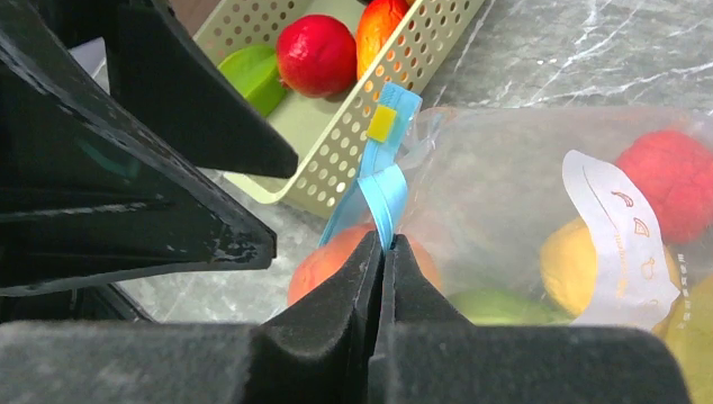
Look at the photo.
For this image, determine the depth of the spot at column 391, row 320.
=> Approx. 3.2 inches
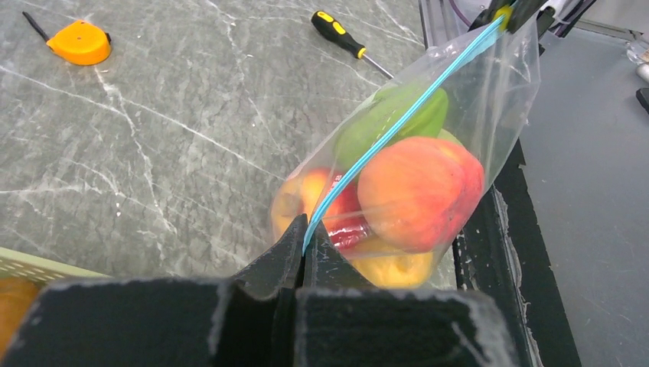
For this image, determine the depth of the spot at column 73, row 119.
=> Approx. 14.7 inches
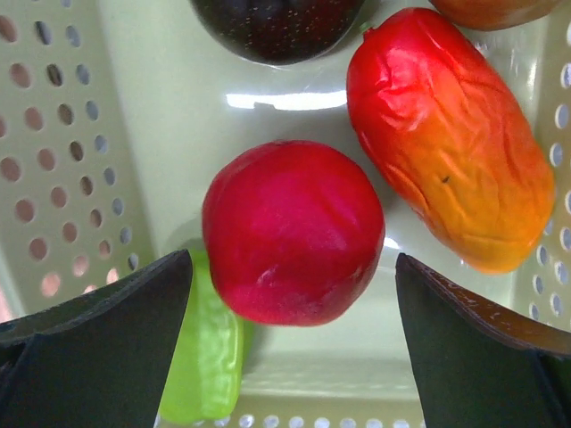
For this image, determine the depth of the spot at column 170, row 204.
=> Approx. 8.0 inches
